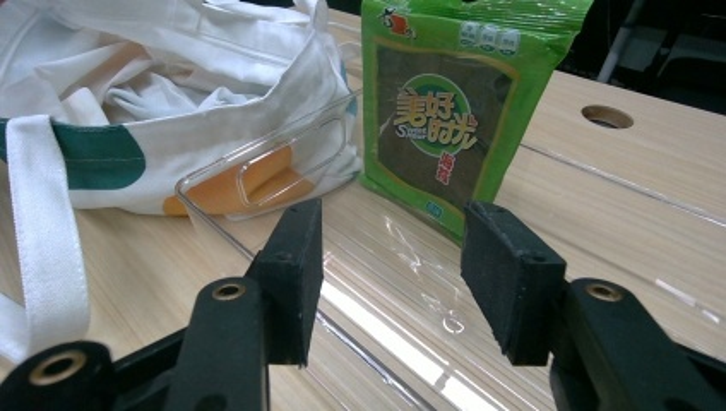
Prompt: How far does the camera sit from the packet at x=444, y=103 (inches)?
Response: 8.1 inches.

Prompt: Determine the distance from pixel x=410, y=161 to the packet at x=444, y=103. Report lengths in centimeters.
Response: 5.0 centimeters.

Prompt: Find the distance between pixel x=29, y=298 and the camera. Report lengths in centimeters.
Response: 17.1 centimeters.

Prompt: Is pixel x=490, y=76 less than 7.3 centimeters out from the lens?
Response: Nope.

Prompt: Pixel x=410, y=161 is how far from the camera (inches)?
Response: 9.7 inches.

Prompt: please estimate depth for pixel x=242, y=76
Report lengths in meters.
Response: 0.352 meters.

